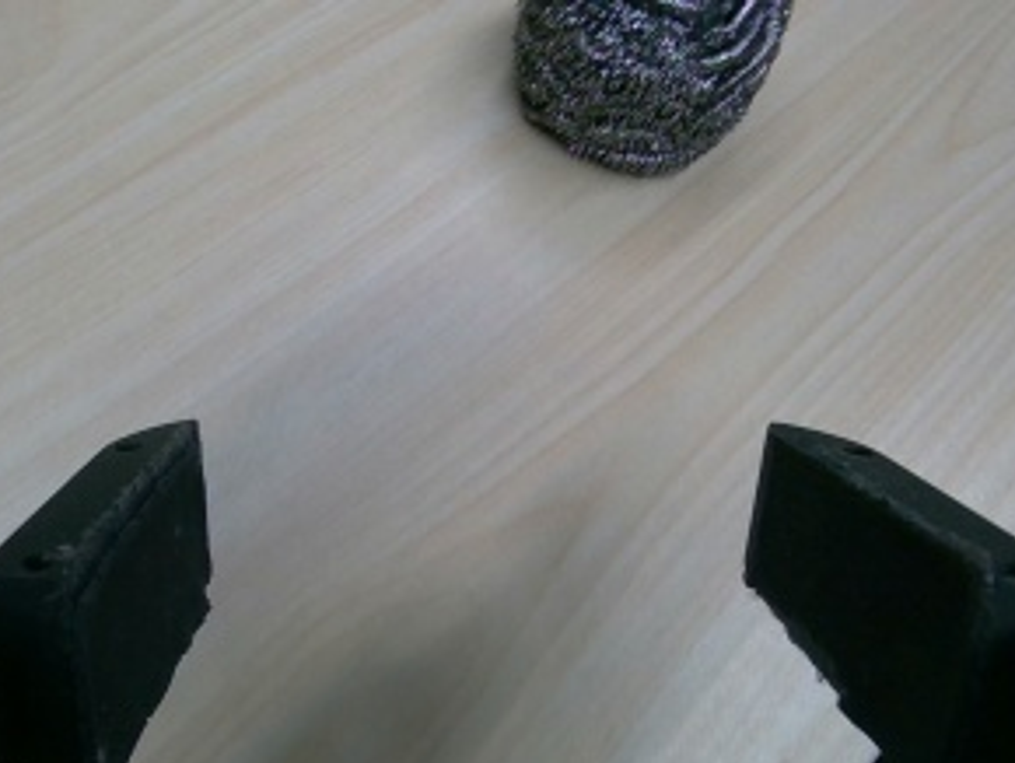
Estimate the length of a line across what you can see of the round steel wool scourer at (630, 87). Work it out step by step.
Physical span ≈ 5.3 cm
Edges: (519, 87), (761, 87)
Apparent span = 761 - 519 = 242 px
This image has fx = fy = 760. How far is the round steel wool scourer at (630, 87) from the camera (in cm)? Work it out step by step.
Depth = focal length · physical span / apparent span = 760 · 5.3 / 242 = 16.6 cm
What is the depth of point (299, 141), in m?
0.182
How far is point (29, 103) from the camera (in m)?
0.181
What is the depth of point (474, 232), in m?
0.175
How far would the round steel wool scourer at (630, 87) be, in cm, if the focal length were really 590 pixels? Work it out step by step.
Depth = focal length · physical span / apparent span = 590 · 5.3 / 242 = 12.9 cm
